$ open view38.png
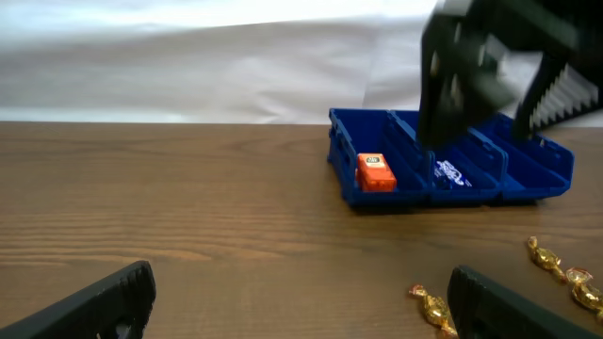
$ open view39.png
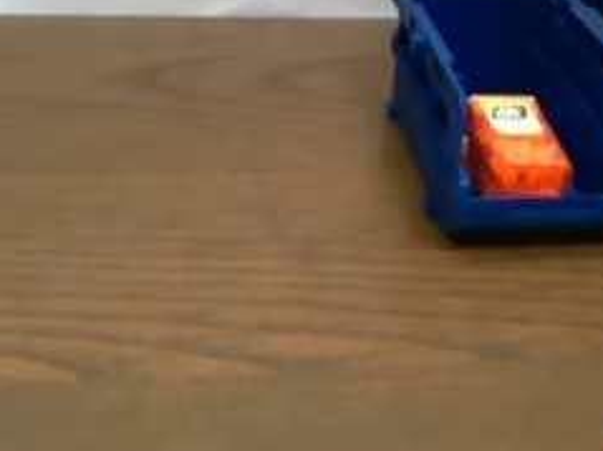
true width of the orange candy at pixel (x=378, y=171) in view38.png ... 1.8 inches
